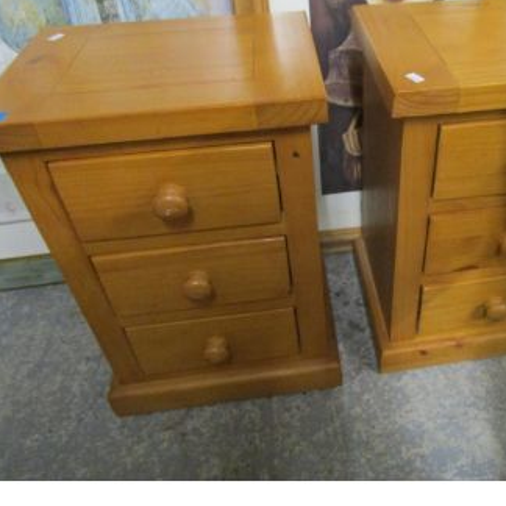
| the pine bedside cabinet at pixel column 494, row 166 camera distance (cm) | 100.1 |
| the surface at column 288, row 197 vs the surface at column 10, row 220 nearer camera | surface at column 288, row 197 |
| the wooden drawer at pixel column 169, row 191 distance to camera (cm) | 91.7 |
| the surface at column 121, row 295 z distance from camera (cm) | 104.5 |
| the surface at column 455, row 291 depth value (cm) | 117.4 |
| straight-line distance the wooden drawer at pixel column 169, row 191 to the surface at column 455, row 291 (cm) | 52.2 |
